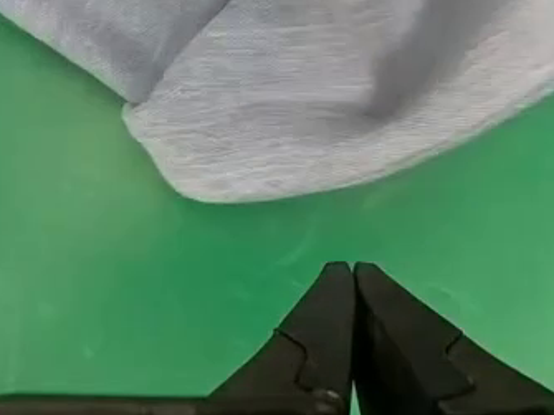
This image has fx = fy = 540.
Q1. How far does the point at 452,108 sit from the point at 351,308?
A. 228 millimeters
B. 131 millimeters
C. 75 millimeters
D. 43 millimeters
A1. B.

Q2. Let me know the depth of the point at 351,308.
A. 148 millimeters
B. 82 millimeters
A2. B.

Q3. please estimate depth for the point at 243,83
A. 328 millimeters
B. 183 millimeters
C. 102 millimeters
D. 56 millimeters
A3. B.

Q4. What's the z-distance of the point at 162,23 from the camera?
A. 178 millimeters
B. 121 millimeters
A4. A.

